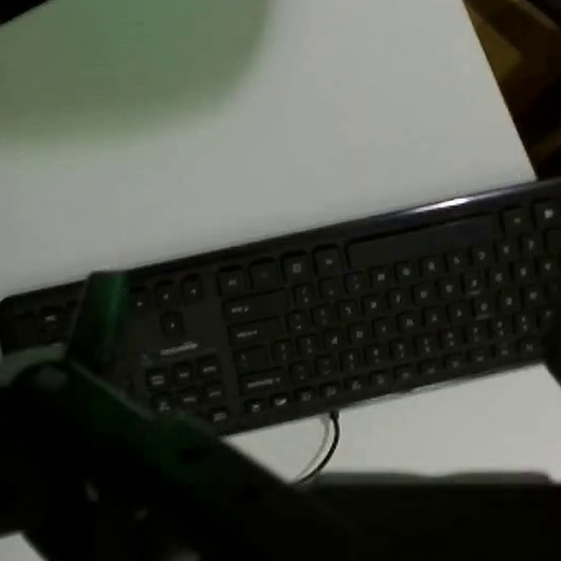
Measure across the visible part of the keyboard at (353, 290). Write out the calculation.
Actual size: about 13.2 cm
Edge pixels: (339, 224), (377, 397)
Size in pixels = sqrt((377 - 339)^2 + (397 - 224)^2) = 177 px
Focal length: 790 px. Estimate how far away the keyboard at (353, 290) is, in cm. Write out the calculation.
Depth = focal length * actual size / size in pixels = 790 * 13.2 / 177 = 58.9 cm
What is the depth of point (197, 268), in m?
0.564
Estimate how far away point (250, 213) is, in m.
0.572
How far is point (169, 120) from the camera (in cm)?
55.6
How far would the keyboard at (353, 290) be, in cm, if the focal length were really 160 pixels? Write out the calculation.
Depth = focal length * actual size / size in pixels = 160 * 13.2 / 177 = 11.9 cm
